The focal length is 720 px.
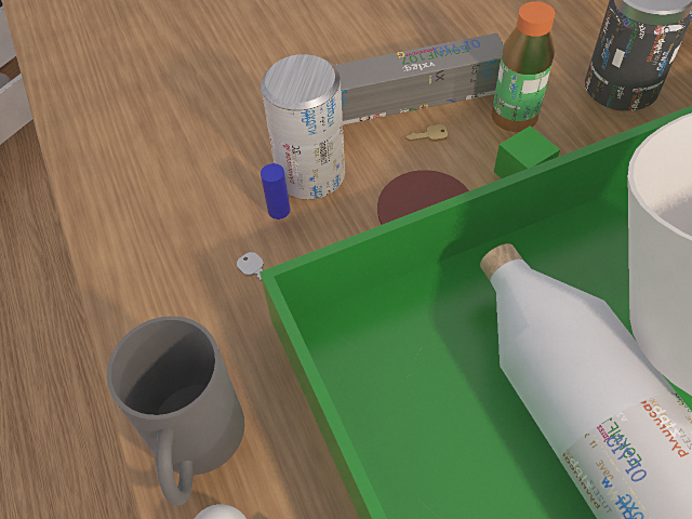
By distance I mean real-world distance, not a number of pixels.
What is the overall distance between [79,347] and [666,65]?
111.0cm

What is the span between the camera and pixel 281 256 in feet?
2.101

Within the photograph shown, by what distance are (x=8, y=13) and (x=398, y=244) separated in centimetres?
60.5

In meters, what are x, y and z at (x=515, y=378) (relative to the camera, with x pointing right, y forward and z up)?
(0.118, 0.513, -0.084)

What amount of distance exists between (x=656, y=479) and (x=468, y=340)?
184mm

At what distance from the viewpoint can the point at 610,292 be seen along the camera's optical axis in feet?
1.985

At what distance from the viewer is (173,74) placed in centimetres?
78.4

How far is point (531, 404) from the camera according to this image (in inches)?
19.77

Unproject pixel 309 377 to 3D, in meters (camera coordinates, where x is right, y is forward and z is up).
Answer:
(-0.025, 0.491, -0.081)

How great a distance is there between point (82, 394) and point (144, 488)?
85.0 centimetres

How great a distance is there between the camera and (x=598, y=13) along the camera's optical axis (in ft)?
2.658

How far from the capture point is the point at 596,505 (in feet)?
1.518

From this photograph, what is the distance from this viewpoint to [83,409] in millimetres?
1287

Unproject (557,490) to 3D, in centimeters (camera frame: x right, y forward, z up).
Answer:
(14.8, 51.5, -16.2)

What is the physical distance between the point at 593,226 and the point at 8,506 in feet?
3.470

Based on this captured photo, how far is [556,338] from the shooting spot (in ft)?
1.603

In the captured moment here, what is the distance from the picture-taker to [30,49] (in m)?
0.819

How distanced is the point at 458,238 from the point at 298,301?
14.6 centimetres
